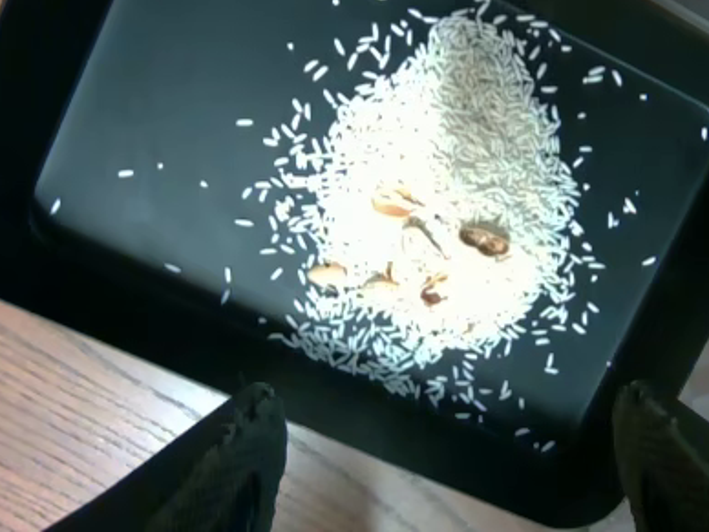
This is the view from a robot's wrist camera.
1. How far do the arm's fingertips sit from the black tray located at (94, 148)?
20.7 cm
